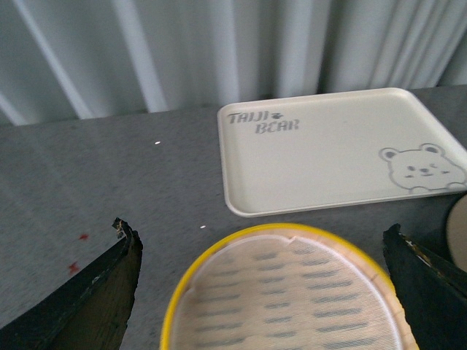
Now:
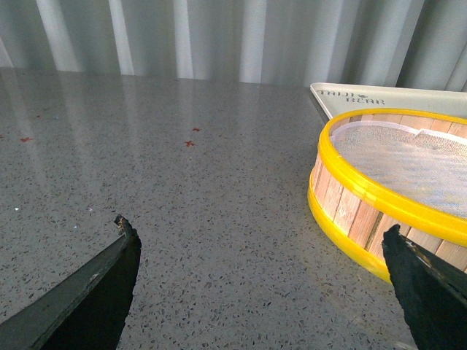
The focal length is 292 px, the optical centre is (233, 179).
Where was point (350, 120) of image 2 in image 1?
[211, 257]
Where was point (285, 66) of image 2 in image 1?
[191, 89]
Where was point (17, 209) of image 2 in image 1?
out of view
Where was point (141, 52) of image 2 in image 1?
[25, 103]
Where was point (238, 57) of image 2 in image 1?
[136, 90]
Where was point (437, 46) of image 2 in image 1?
[351, 46]
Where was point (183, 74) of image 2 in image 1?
[81, 117]
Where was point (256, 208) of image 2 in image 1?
out of view
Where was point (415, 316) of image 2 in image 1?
on the gripper
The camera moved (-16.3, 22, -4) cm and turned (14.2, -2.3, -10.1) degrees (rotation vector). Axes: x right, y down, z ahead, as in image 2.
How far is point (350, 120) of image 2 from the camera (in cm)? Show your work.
In image 1: (211, 257)
Lens distortion: small
Without the rotation = (211, 257) rotated by (-14.2, 2.3, 10.1) degrees = (200, 336)
Parallax in y = 336 - 120 = 216 px
Pixels from centre = 336 - 179 = 157 px
Depth = (focal length × move down - pixels from centre × move ahead) / parallax = (292 × 22 - 157 × (-4)) / 216 = (6424 - (-628)) / 216 = 7052 / 216 = 32.6 cm
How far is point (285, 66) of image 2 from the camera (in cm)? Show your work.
In image 1: (191, 89)
Lens distortion: small
Without the rotation = (191, 89) rotated by (-14.2, 2.3, 10.1) degrees = (214, 159)
Parallax in y = 159 - 66 = 93 px
Pixels from centre = 159 - 179 = -20 px
Depth = (focal length × move down - pixels from centre × move ahead) / parallax = (292 × 22 - (-20) × (-4)) / 93 = (6424 - 80) / 93 = 6344 / 93 = 68.2 cm
